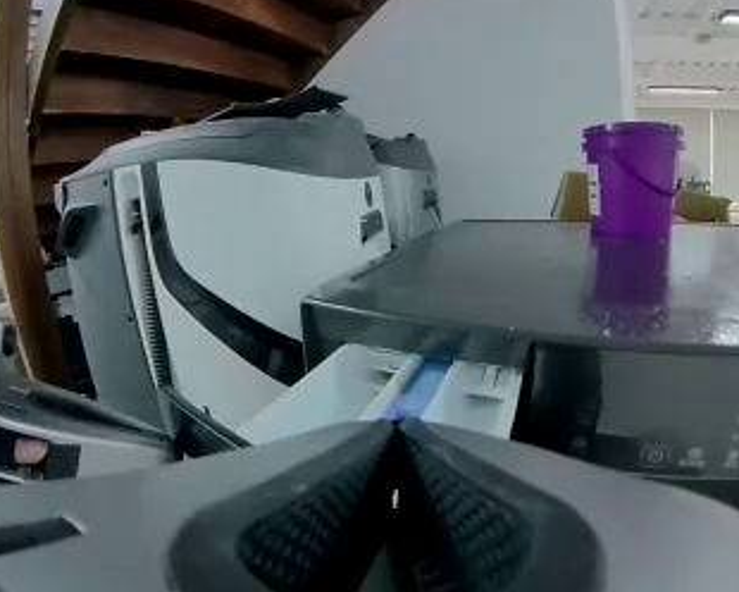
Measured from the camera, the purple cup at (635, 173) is 0.422 m away.
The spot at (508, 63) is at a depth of 1.265 m.
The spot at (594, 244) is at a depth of 0.447 m.
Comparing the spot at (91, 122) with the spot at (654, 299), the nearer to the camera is the spot at (654, 299).
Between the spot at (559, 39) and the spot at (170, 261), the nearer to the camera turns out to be the spot at (170, 261).
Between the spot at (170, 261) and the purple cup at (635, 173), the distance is 0.746 m.
